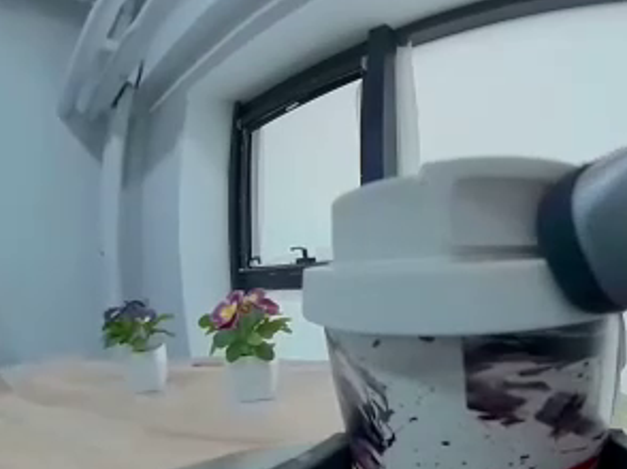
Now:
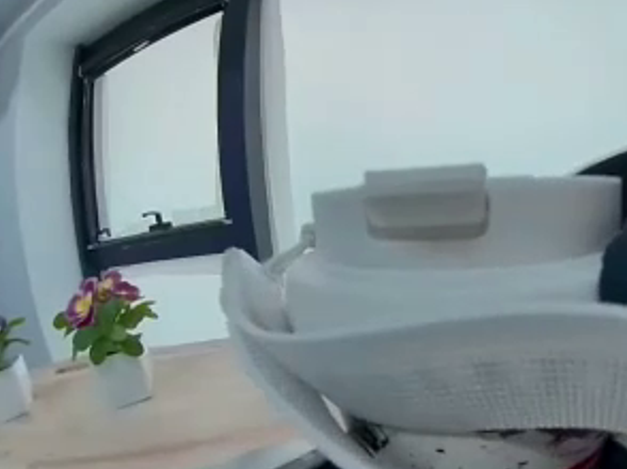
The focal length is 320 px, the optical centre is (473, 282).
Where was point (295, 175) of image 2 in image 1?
hidden
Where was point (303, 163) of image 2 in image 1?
hidden
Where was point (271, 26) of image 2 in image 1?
[405, 90]
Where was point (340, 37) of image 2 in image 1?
[466, 98]
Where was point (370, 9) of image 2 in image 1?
[491, 71]
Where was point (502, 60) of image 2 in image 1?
[619, 110]
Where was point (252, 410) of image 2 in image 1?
hidden
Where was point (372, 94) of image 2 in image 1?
[496, 150]
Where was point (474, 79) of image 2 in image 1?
[593, 131]
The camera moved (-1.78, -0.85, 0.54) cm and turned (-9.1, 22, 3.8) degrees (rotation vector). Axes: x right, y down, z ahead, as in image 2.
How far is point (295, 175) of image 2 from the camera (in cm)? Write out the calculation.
In image 1: hidden, so can't triangulate
Depth: about 89.2 cm
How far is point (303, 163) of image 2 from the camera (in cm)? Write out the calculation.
In image 1: hidden, so can't triangulate
Depth: about 88.3 cm
